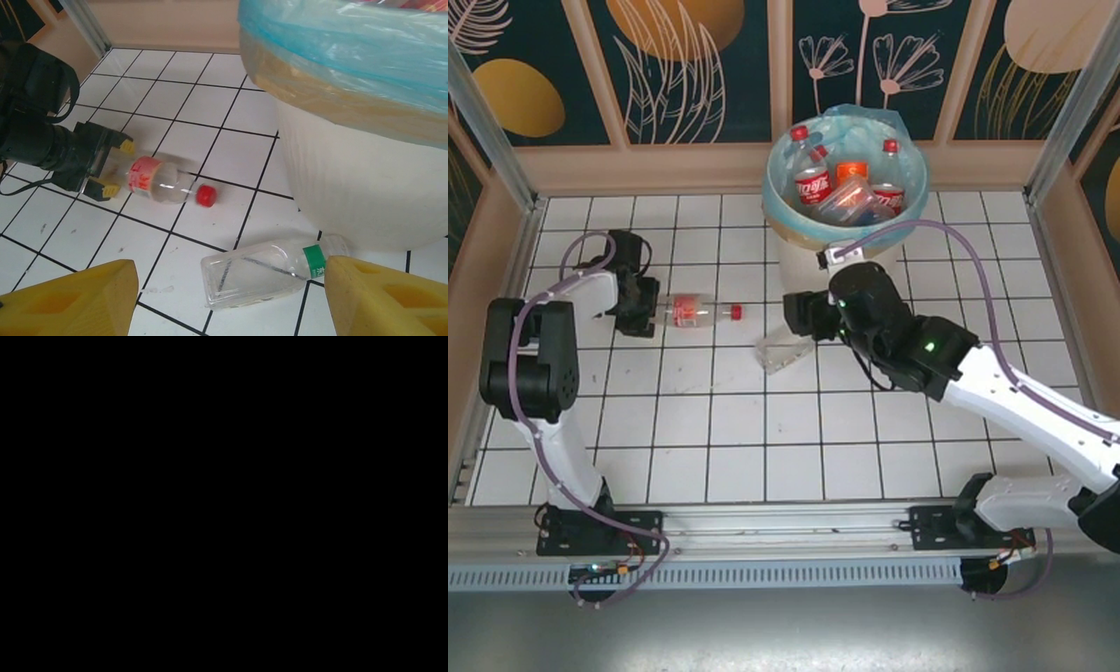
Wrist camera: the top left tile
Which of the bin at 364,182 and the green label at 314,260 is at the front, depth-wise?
the bin
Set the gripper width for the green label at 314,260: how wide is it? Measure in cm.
1.8 centimetres
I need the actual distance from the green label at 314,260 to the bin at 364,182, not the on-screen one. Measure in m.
0.134 metres
